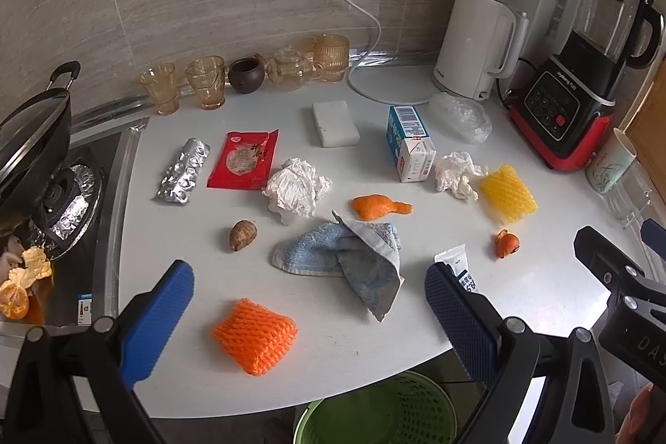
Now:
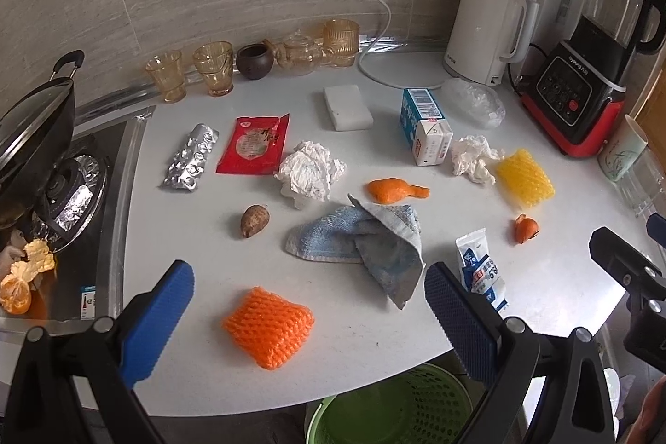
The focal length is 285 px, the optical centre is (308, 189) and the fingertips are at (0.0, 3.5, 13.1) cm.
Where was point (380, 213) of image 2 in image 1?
[361, 230]
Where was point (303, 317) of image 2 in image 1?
[287, 328]
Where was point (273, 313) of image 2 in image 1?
[259, 323]
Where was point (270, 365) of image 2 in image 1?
[255, 371]
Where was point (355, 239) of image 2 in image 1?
[338, 255]
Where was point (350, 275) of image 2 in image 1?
[333, 289]
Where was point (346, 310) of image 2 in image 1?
[328, 321]
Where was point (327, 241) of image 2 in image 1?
[311, 256]
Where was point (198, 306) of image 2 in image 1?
[189, 315]
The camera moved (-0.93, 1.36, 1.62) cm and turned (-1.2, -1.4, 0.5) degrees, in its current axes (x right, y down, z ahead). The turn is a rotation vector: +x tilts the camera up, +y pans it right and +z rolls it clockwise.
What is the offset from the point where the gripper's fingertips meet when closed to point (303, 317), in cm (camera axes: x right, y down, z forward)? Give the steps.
Same point in image 1: (287, 328)
Lens distortion: small
With the camera's turn undone = (287, 328) rotated by (1.2, 1.4, -0.5) degrees = (295, 321)
Disparity in x = 295 - 303 = -8 px, too small to triangulate
Depth by eye ≈ 24.3 cm
Right of the camera ≈ -0.4 cm
Down from the camera ≈ 11.8 cm
From the fingertips = (right, down, depth) - fingertips = (-0.4, 11.8, 24.3) - (0.0, 3.5, 13.1) = (-0.4, 8.3, 11.2) cm
Between the fingers? no
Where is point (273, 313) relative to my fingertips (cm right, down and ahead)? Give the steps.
Same point in image 1: (259, 323)
Lens distortion: small
With the camera's turn undone = (259, 323) rotated by (1.2, 1.4, -0.5) degrees = (268, 316)
Disparity in x = 268 - 273 = -5 px, too small to triangulate
Depth by eye ≈ 24.2 cm
Right of the camera ≈ -3.2 cm
Down from the camera ≈ 11.4 cm
From the fingertips = (right, down, depth) - fingertips = (-3.2, 11.4, 24.2) - (0.0, 3.5, 13.1) = (-3.2, 7.9, 11.1) cm
Between the fingers? no
